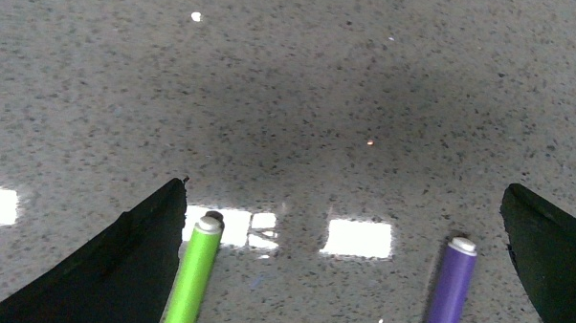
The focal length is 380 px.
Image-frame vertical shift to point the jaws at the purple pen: Down.
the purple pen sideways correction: Right 2.8 inches.
